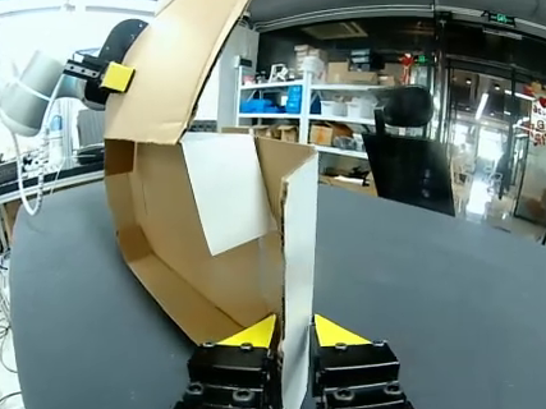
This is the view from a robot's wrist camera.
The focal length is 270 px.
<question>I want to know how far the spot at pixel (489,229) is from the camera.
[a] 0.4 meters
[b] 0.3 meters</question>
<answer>a</answer>
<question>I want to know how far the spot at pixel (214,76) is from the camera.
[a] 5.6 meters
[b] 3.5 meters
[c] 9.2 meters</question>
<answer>b</answer>
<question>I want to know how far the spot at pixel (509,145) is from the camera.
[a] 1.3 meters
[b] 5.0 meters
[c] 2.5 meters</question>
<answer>c</answer>
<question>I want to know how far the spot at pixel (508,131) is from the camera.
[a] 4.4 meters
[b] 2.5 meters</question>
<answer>b</answer>
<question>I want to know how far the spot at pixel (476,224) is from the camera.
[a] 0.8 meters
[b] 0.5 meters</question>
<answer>b</answer>
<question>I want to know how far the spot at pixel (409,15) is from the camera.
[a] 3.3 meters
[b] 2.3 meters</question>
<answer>b</answer>
